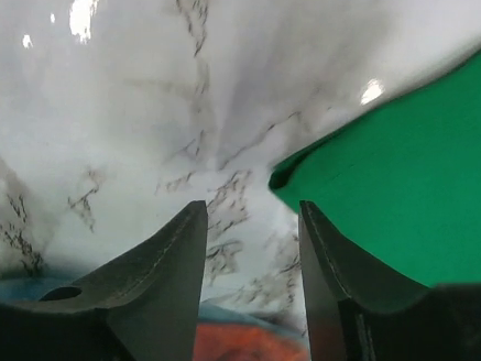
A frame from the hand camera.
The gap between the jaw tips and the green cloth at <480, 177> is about 4 in.
